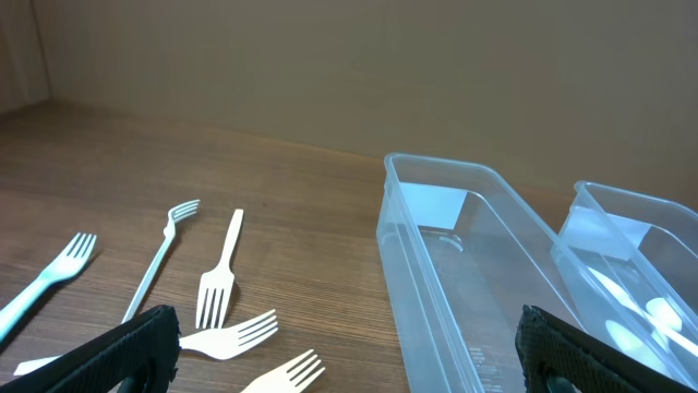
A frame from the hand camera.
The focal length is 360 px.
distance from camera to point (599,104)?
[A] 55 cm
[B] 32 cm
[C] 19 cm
A
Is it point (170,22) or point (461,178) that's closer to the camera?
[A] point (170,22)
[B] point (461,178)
B
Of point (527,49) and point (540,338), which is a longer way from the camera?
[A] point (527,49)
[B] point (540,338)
A
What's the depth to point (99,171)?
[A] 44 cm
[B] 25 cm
A
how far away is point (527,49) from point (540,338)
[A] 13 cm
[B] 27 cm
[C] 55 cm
C
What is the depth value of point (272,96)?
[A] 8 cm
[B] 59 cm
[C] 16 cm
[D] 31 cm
B
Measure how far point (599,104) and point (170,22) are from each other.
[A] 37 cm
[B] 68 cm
B
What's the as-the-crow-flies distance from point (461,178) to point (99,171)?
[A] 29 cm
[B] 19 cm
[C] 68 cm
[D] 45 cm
D
